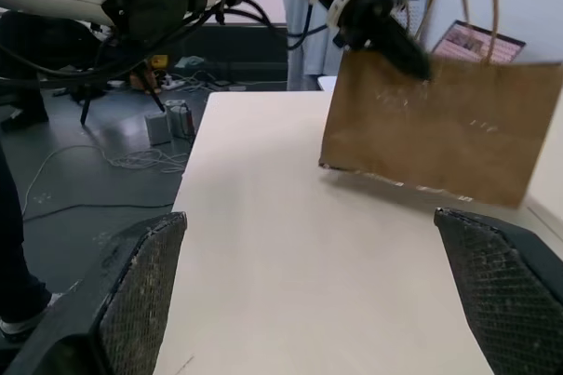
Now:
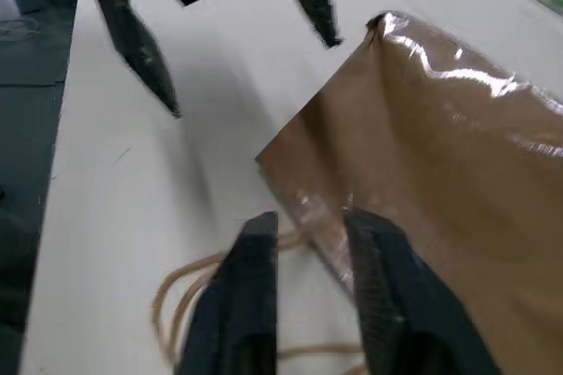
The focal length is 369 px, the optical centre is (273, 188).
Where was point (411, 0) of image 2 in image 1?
hidden
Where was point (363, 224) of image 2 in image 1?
on the gripper
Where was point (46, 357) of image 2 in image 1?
out of view
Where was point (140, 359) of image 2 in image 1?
out of view
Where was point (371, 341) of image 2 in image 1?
on the gripper
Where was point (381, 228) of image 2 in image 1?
on the gripper
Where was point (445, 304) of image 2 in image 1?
on the gripper
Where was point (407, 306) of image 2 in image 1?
on the gripper
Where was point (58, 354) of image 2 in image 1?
out of view
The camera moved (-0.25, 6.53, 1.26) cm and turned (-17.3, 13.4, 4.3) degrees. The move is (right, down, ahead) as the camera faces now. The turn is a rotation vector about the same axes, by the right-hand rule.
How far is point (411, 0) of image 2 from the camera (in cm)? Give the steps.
Match in image 1: hidden, so can't triangulate
Estimated depth ~ 42.0 cm
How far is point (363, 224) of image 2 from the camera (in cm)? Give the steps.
Match in image 1: it moves with the camera, so can't triangulate
Estimated depth ~ 8.4 cm
